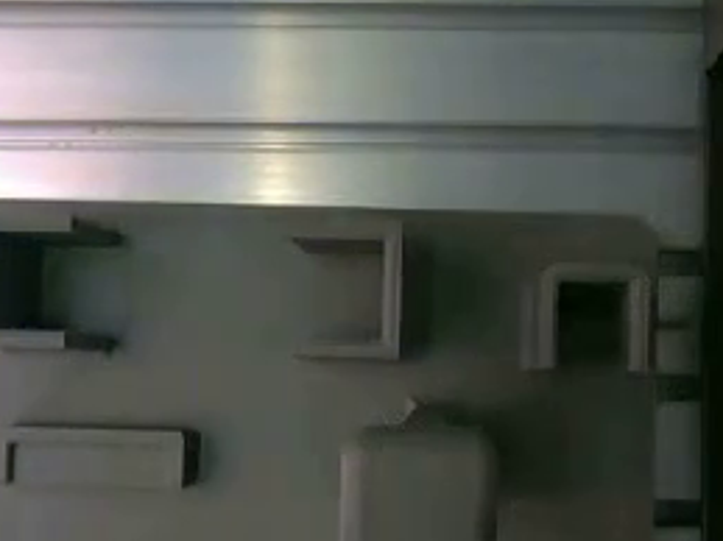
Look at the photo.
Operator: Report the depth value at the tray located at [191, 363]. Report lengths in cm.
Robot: Approx. 34.9 cm.
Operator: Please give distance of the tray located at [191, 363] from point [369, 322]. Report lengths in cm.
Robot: Approx. 5.7 cm.
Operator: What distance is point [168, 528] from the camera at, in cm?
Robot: Approx. 34.6 cm.
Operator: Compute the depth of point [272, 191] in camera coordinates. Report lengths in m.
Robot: Approx. 0.356 m.
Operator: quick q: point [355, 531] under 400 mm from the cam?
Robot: Yes.
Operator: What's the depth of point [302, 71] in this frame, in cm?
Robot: Approx. 35.9 cm.
